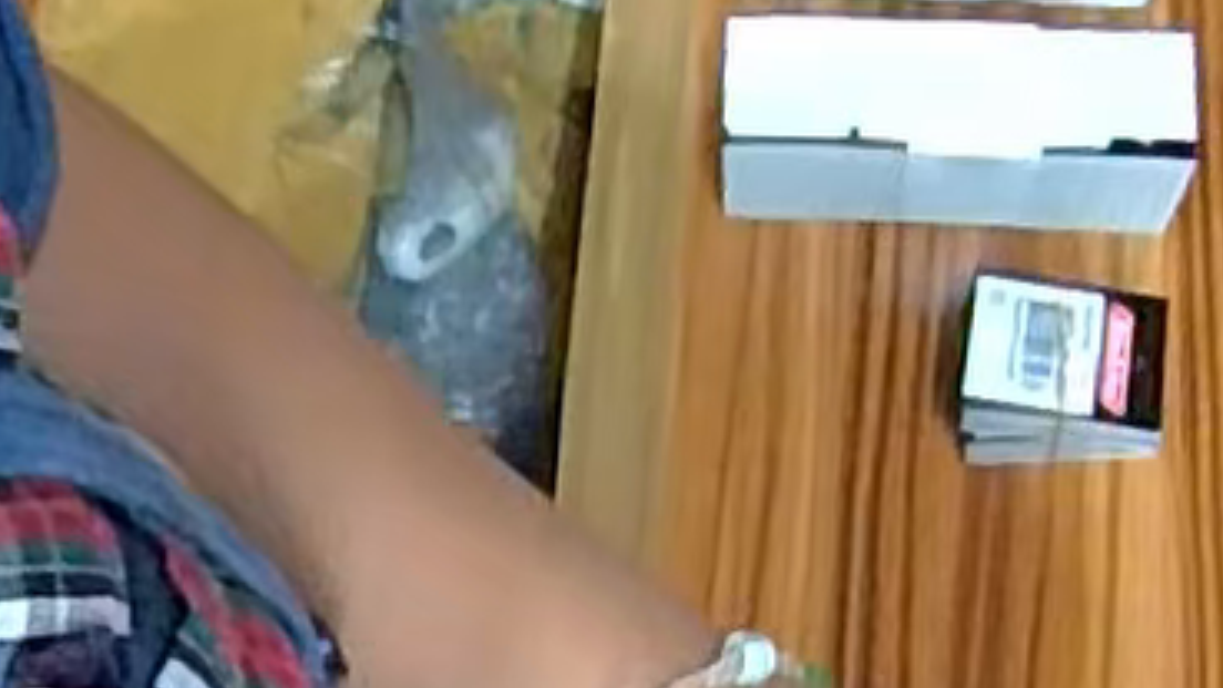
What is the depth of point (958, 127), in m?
0.522
